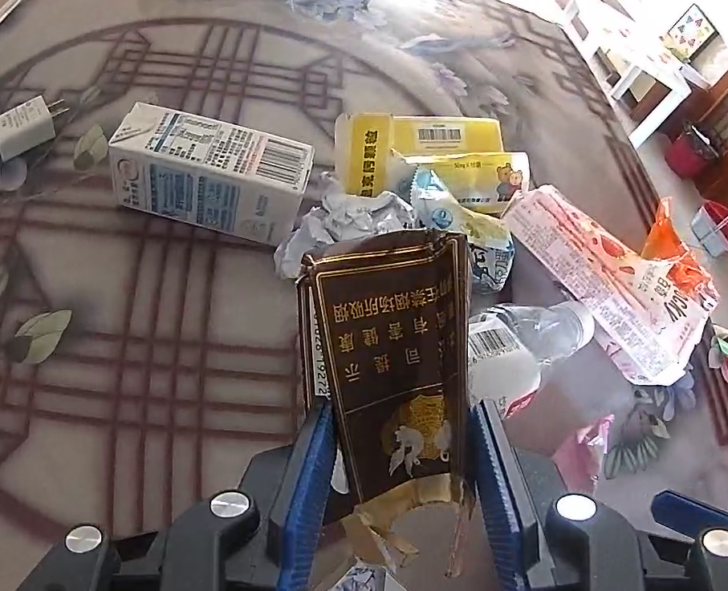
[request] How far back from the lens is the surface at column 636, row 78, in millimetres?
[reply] 2208 millimetres
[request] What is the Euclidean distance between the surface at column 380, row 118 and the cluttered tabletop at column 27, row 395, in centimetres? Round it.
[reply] 25 centimetres
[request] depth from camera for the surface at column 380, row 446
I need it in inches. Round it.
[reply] 5 inches
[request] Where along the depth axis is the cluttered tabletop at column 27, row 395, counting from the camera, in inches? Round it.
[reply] 8 inches
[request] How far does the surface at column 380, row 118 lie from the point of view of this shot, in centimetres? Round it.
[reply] 28 centimetres
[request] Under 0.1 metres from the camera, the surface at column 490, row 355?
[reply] no
